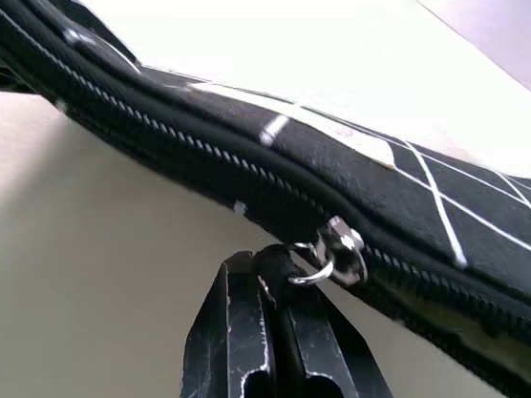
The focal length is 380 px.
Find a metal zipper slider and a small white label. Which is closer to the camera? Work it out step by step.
Metal zipper slider: at (338, 246), depth: about 6.8 cm
Small white label: at (373, 148), depth: about 9.1 cm
Compare the depths: 6.8 < 9.1
Answer: metal zipper slider
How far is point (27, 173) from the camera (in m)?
0.163
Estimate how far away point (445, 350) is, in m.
0.071
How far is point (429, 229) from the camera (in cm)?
7.1
